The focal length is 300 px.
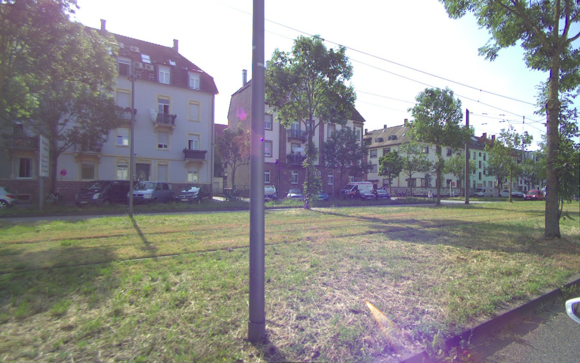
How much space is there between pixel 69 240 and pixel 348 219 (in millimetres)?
8727

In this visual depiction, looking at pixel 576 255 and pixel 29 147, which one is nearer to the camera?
pixel 576 255

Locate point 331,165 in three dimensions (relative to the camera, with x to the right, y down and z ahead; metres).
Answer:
(4.83, -2.20, 36.42)

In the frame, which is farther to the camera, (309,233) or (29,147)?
(29,147)

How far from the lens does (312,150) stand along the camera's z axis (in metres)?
16.5

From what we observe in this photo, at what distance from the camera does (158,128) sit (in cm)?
3197

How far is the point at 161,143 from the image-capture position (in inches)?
1471

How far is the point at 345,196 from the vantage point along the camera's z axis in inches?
1336

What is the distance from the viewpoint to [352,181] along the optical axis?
43.2 meters

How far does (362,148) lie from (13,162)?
33272mm

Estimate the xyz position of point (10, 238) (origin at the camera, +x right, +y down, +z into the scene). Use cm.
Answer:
(-673, 125, 710)

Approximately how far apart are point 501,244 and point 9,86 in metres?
15.7

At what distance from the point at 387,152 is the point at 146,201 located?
45541 mm

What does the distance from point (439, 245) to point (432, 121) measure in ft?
71.0

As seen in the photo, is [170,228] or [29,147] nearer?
[170,228]

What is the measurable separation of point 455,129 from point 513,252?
19.7 m

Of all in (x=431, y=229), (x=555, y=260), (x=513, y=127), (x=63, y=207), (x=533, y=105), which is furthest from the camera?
(x=513, y=127)

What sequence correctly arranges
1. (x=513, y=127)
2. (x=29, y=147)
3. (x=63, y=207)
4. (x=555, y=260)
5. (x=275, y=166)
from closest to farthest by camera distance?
(x=555, y=260), (x=63, y=207), (x=29, y=147), (x=513, y=127), (x=275, y=166)

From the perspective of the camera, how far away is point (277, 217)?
12.5 meters

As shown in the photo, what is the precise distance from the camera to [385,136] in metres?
64.4

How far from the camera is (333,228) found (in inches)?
367

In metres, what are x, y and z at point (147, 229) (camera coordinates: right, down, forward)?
(-4.23, 1.28, 8.69)

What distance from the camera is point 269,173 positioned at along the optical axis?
39281 millimetres
